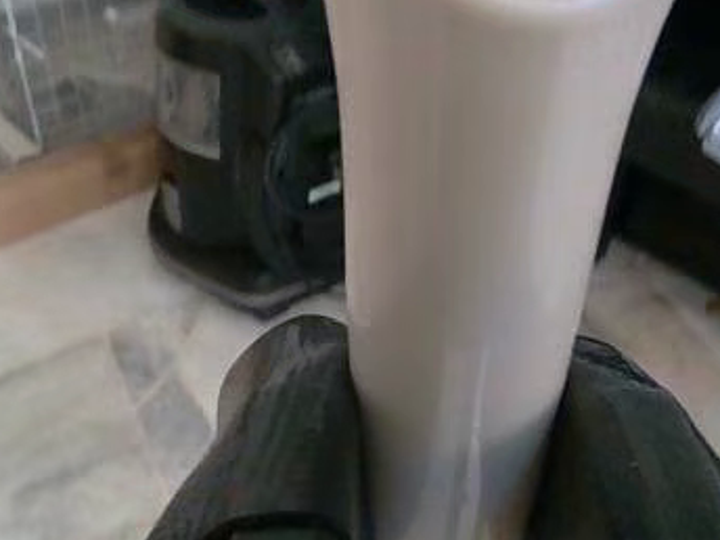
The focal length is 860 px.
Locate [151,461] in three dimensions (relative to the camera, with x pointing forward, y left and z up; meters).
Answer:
(1.010, 0.246, -0.228)

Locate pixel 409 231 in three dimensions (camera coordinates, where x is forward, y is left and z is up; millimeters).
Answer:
(68, -4, 3)

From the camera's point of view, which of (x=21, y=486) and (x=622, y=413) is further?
(x=21, y=486)

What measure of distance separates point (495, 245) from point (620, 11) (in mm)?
19

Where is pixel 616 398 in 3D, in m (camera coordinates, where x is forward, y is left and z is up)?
(0.076, -0.023, -0.012)

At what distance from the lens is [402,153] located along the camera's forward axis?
0.065m

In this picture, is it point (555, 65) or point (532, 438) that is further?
point (532, 438)

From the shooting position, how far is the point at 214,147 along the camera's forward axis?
108.1 centimetres

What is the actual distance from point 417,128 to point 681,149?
0.836 meters

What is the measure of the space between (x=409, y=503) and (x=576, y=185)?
3.7 centimetres

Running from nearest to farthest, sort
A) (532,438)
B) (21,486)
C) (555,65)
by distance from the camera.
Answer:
(555,65)
(532,438)
(21,486)

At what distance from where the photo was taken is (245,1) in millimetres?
1062

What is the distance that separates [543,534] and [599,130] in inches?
1.69

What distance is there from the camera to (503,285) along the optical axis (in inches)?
2.72

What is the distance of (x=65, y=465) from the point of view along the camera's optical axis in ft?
3.283

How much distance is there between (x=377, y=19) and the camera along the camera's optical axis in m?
0.061

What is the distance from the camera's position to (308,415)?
7.9 centimetres

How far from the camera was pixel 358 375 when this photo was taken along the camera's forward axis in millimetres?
82

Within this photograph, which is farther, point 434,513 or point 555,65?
point 434,513

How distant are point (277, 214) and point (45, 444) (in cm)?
39.4

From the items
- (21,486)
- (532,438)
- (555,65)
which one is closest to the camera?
(555,65)

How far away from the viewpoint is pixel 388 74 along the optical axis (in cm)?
6.3
